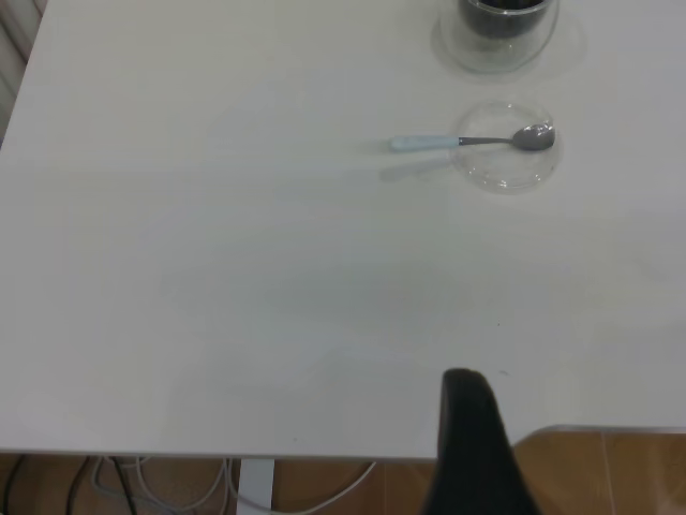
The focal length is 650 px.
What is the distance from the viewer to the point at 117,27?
62.5 centimetres

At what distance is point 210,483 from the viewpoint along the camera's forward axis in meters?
1.19

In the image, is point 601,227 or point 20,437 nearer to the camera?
point 20,437

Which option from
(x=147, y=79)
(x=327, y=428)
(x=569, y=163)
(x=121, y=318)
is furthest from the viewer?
(x=147, y=79)

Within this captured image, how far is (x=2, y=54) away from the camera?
25.30 inches

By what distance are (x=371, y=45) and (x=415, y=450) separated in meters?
0.37

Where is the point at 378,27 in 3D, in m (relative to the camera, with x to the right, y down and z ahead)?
(0.027, -0.223, 0.617)

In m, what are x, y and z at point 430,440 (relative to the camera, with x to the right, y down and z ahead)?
(0.055, 0.121, 0.455)

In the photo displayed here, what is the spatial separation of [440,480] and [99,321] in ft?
1.51

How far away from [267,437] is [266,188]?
20.4 centimetres

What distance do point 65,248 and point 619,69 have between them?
0.49 meters

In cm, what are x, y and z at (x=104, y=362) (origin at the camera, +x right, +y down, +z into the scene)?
(-18.1, 7.1, 48.7)

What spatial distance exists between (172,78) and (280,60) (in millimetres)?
99

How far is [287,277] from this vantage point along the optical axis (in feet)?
1.68

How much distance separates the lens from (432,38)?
1.999ft

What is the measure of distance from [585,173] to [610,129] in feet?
0.17

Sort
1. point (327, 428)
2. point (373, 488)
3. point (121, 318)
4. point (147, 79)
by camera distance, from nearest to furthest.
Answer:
1. point (327, 428)
2. point (121, 318)
3. point (147, 79)
4. point (373, 488)

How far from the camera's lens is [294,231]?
1.733ft

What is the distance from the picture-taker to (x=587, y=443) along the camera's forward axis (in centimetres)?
117.5

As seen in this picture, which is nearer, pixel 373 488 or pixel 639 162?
pixel 639 162

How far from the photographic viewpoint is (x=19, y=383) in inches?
19.00

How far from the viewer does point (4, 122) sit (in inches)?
25.65
